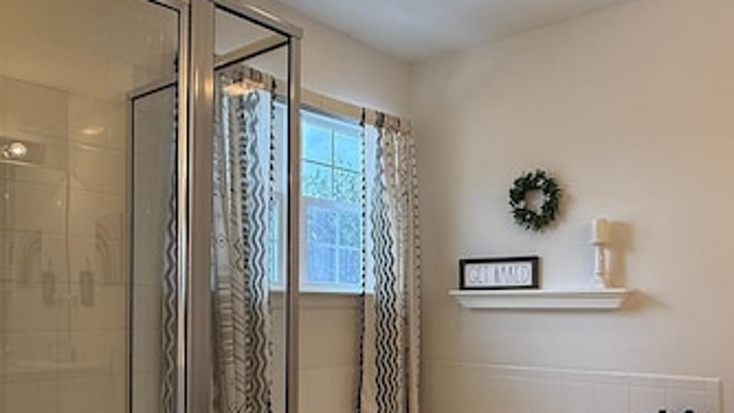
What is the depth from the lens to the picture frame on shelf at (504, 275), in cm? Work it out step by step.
Edge pixels: (458, 274), (539, 272)
Real span across the line of sight ≈ 39.2 cm
Apparent span = sqrt((539 - 458)^2 + (274 - 272)^2) = 81 px
Focal length ≈ 660 px
Depth = focal length * real span / apparent span = 660 * 39.2 / 81 = 319.4 cm
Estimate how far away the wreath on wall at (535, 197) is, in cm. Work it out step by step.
Edge pixels: (535, 169), (535, 232)
Real span across the line of sight ≈ 29.3 cm
Apparent span = 232 - 169 = 63 px
Depth = focal length * real span / apparent span = 660 * 29.3 / 63 = 307.0 cm
